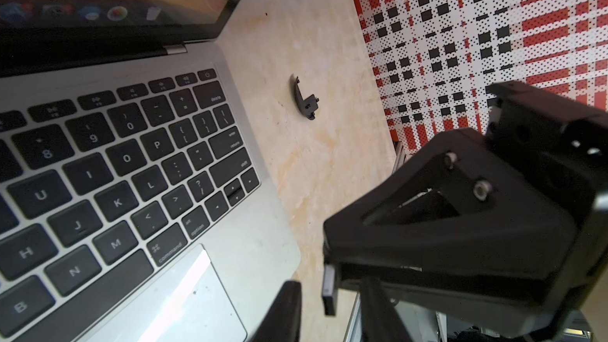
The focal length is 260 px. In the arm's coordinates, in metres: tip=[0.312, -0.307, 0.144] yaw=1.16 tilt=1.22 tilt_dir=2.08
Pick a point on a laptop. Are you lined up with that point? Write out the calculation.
Laptop: at (126, 255)
Where the gripper would land if it went straight down: (148, 279)
Error right in the image ~ -0.015 m
Error up in the image ~ 0.013 m
Image right, in the arm's axes = (cos(yaw), sin(yaw)) = (cos(1.16), sin(1.16)) = (0.399, 0.917)
Image up, in the arm's axes = (-sin(yaw), cos(yaw)) = (-0.917, 0.399)
Move = error right * image right + error up * image up = -0.015 * (0.399, 0.917) + 0.013 * (-0.917, 0.399) = (-0.018, -0.009) m
Target = tip + move = (0.312, -0.307) + (-0.018, -0.009) = (0.294, -0.316) m
Distance to move = sqrt((-0.018)**2 + (-0.009)**2) = 0.02012 m
Lined up (within 0.02 m)? 0.02012 >= 0.02, so no
